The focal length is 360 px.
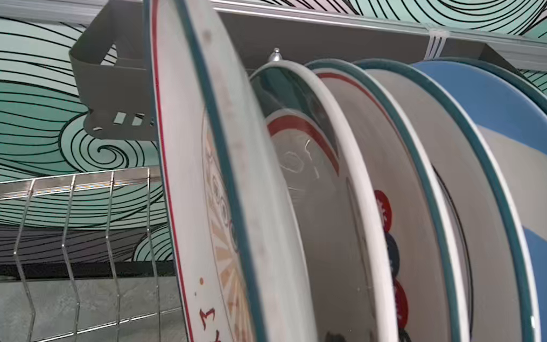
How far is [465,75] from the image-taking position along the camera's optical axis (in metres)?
0.16

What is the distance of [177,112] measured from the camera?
171 millimetres

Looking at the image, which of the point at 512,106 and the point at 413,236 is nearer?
the point at 413,236

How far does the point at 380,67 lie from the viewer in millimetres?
161

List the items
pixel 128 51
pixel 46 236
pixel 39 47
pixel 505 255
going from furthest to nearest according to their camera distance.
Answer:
pixel 46 236 > pixel 39 47 > pixel 128 51 > pixel 505 255

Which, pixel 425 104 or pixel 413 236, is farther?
pixel 425 104

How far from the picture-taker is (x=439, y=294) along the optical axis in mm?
97

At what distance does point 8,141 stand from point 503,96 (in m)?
0.54

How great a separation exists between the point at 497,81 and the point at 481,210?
0.225 feet

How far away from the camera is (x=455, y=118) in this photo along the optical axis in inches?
4.73

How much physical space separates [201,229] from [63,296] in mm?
475

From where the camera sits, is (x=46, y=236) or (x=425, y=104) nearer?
(x=425, y=104)

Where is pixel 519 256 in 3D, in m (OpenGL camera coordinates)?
(0.071, -0.023, -0.099)

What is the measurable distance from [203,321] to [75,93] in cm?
36.1

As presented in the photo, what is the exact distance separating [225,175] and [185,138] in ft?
0.38

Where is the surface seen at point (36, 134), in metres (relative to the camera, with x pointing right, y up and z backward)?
(-0.288, 0.044, -0.480)

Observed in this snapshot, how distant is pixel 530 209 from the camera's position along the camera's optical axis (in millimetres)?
133

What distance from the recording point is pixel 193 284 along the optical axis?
0.20 m

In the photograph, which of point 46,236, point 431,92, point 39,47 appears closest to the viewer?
point 431,92

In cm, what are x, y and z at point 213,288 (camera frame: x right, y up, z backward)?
(-2.7, -5.1, -17.8)

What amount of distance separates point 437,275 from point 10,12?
43.5cm

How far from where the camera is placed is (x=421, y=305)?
0.10 meters

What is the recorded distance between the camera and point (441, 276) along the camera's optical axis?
0.10 meters
